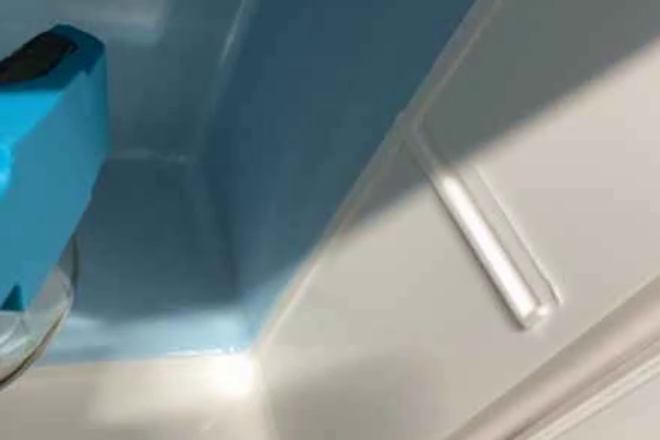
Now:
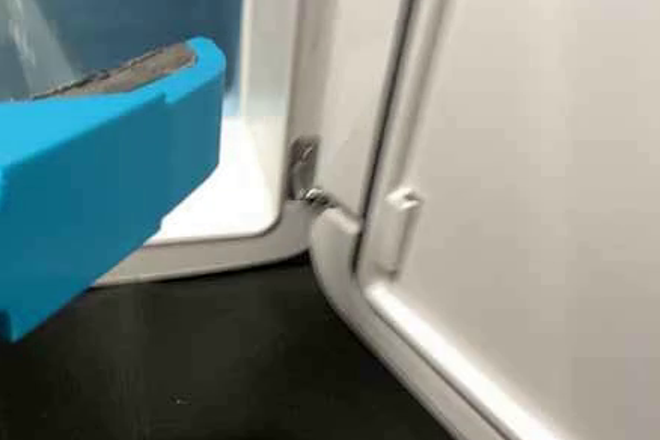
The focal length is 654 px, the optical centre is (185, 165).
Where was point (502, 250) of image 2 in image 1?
out of view
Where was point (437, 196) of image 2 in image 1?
out of view
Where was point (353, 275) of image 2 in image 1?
out of view
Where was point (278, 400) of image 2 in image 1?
out of view
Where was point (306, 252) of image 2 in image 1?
out of view
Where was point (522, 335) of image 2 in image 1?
out of view
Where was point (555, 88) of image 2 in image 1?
out of view
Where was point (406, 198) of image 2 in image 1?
out of view
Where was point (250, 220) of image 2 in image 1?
out of view
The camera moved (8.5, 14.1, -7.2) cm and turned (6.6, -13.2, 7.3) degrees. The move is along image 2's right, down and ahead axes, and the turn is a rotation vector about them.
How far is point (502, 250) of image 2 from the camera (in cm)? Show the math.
Same point in image 1: out of view, so can't triangulate
Estimated depth ≈ 20.2 cm
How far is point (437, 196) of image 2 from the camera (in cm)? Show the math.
Same point in image 1: out of view, so can't triangulate
Estimated depth ≈ 21.8 cm
